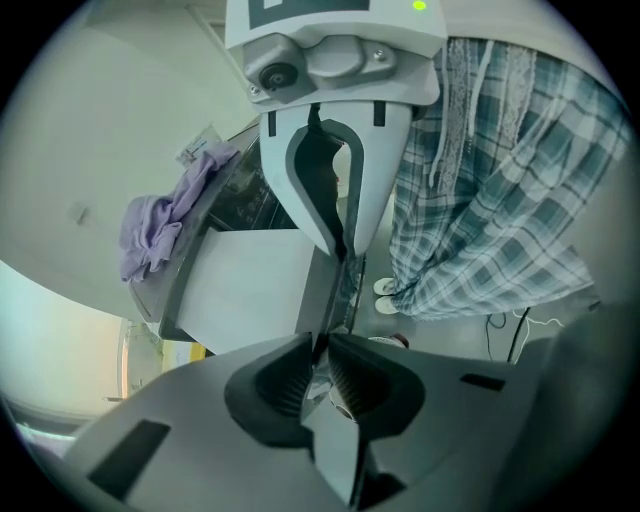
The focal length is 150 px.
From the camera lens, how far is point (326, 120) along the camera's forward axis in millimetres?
68

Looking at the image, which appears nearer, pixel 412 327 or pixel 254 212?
pixel 254 212

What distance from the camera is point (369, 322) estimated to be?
812mm

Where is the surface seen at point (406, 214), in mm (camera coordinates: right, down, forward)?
(204, -101, 312)

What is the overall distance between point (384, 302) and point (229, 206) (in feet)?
2.732

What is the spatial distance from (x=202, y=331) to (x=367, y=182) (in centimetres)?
25.2

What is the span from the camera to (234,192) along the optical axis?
0.249 meters

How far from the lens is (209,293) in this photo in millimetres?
182

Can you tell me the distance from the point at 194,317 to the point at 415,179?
0.444 meters

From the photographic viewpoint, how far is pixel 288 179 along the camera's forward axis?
98 millimetres

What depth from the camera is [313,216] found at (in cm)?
10.6

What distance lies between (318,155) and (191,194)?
11.59 inches

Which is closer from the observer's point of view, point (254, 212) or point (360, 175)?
point (360, 175)

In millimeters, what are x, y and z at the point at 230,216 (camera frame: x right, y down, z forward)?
(-159, -76, 247)

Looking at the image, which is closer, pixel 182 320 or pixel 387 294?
pixel 182 320

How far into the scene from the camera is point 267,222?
0.319 meters

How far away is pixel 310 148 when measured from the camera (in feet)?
0.302

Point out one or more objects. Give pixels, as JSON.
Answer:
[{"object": "drawer", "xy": [244, 281]}]
